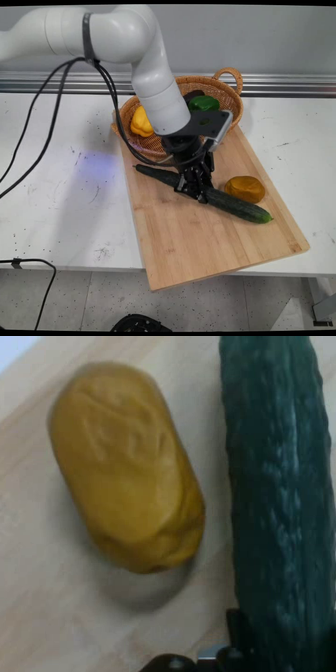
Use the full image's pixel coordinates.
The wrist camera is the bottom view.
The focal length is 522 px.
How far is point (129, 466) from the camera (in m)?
0.192
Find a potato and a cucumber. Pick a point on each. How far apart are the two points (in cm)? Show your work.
Potato: at (125, 466), depth ~ 19.2 cm
Cucumber: at (281, 509), depth ~ 15.4 cm
Gap across the image ~ 5.4 cm
Depth gap = 19.2 - 15.4 = 3.8 cm
Distance = sqrt(gap across the image**2 + depth gap**2) = sqrt(5.4**2 + 3.8**2) = 6.6 cm
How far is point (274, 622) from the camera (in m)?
0.152
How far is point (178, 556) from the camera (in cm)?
20.4
